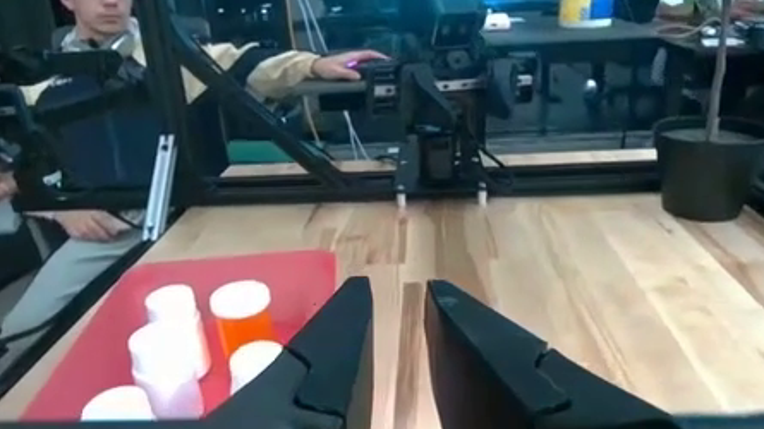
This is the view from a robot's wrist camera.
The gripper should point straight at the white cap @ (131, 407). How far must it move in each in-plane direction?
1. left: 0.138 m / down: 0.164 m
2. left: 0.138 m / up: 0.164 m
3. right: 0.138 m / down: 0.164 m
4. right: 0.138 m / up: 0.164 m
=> 1
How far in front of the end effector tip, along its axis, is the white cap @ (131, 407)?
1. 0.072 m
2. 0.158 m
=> 2
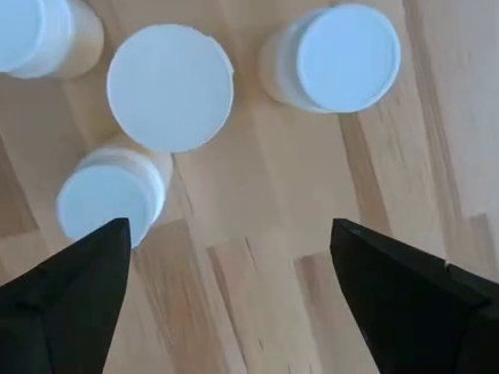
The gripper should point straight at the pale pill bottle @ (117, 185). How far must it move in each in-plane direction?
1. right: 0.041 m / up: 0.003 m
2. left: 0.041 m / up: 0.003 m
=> 2
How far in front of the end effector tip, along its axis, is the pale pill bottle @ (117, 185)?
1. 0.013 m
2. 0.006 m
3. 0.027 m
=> 3
